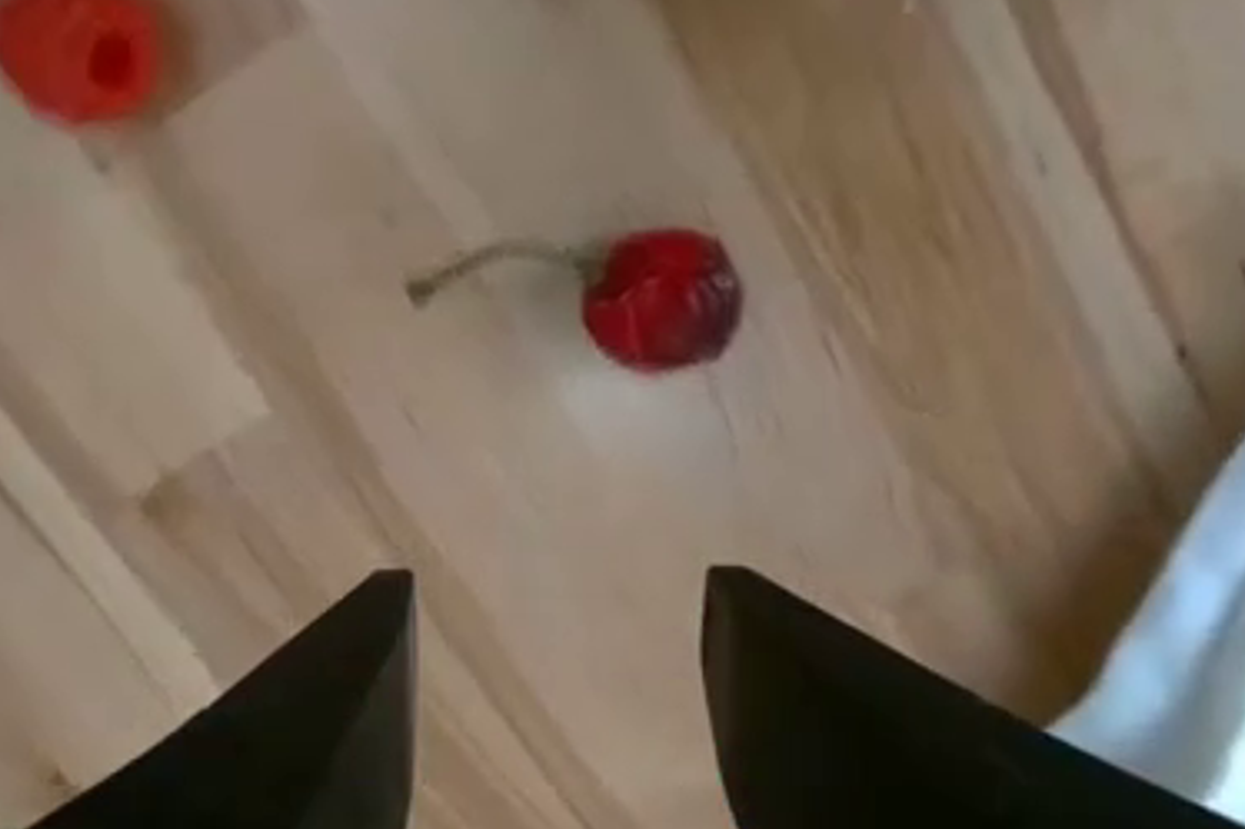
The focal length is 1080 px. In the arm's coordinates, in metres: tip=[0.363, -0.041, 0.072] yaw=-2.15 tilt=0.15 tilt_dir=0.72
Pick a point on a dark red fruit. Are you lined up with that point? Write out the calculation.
Dark red fruit: at (660, 277)
Where the gripper would land: (603, 388)
Offset right in the image ≈ 0.008 m
Offset up in the image ≈ 0.022 m
Image right, in the arm's axes = (cos(yaw), sin(yaw)) = (cos(-2.15), sin(-2.15)) = (-0.547, -0.837)
Image up, in the arm's axes = (-sin(yaw), cos(yaw)) = (0.837, -0.547)
Move = offset right × image right + offset up × image up = 0.008 × (-0.547, -0.837) + 0.022 × (0.837, -0.547) = (0.014, -0.019) m
Target = tip + move = (0.363, -0.041) + (0.014, -0.019) = (0.377, -0.060) m
Distance to move = √(0.014² + (-0.019)²) = 0.024 m
Lined up (within 0.02 m)? 0.024 ≥ 0.02, so no
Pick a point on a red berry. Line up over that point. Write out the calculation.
Red berry: at (68, 21)
Where the gripper would land: (603, 388)
Offset right in the image ≈ -0.078 m
Offset up in the image ≈ 0.059 m
Image right, in the arm's axes = (cos(yaw), sin(yaw)) = (cos(-2.15), sin(-2.15)) = (-0.547, -0.837)
Image up, in the arm's axes = (-sin(yaw), cos(yaw)) = (0.837, -0.547)
Move = offset right × image right + offset up × image up = -0.078 × (-0.547, -0.837) + 0.059 × (0.837, -0.547) = (0.092, 0.033) m
Target = tip + move = (0.363, -0.041) + (0.092, 0.033) = (0.455, -0.008) m
Distance to move = √(0.092² + 0.033²) = 0.098 m
Lined up before the move (within 0.02 m)? 0.098 ≥ 0.02, so no
